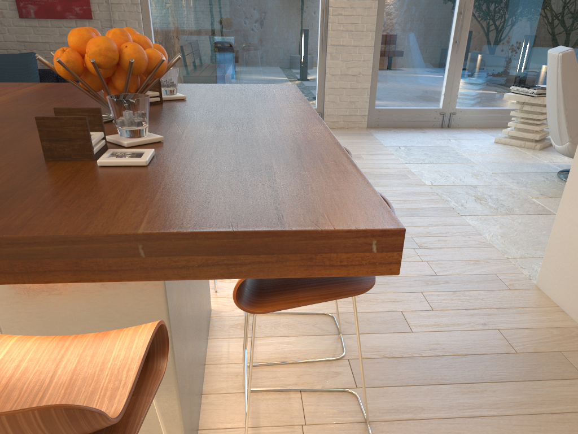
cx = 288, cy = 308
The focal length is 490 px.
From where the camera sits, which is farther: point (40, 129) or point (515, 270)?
point (515, 270)

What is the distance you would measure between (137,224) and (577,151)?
2187 mm

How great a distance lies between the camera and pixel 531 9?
5.61 meters

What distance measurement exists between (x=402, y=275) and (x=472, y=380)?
2.88ft

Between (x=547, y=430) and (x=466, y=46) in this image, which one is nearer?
(x=547, y=430)

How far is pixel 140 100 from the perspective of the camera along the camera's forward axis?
1.05 m

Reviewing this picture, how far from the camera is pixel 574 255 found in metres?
2.22

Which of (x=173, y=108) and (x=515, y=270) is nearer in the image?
(x=173, y=108)

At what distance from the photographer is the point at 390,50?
225 inches

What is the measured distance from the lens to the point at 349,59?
563 cm

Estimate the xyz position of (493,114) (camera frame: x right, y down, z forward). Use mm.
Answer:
(2542, -2405, 6112)

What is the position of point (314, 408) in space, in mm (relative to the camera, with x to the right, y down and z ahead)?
(89, 347, 1707)

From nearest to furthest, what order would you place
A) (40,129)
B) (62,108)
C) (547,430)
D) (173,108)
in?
(40,129) < (62,108) < (173,108) < (547,430)

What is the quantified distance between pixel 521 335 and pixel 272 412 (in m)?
1.17

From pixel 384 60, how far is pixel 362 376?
5321mm

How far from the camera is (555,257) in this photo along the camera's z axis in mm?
2356

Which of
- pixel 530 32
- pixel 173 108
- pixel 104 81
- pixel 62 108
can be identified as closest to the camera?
pixel 62 108

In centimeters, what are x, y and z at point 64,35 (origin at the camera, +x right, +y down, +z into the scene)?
(-241, -294, 529)

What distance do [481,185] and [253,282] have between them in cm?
340

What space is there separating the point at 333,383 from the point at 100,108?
3.93ft

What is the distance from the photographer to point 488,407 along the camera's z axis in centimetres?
173

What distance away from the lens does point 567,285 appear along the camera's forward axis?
2274mm

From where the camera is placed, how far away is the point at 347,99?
5851mm
